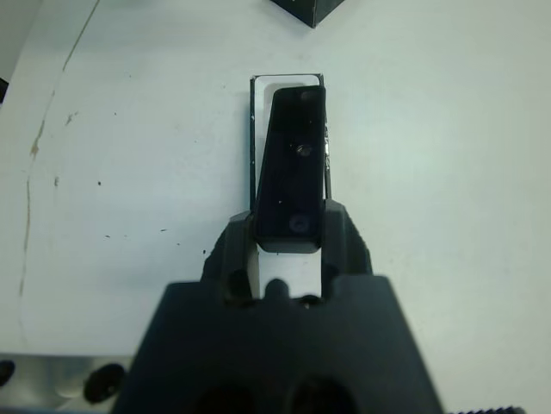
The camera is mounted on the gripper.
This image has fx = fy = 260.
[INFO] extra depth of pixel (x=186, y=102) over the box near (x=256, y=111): 2.8 cm
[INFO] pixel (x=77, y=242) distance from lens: 17.1 cm
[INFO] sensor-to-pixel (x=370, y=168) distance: 18.5 cm
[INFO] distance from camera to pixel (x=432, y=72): 20.1 cm
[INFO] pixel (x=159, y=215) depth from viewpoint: 17.5 cm
